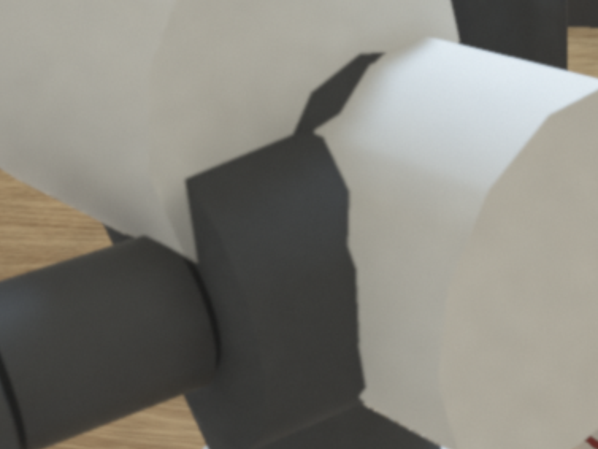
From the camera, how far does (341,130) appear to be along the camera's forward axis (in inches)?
11.18

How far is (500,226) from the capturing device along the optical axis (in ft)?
0.841

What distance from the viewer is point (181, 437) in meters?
0.760

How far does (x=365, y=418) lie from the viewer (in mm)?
367

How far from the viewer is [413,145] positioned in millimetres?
270

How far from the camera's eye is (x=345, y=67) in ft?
0.965

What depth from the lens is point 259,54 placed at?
275mm
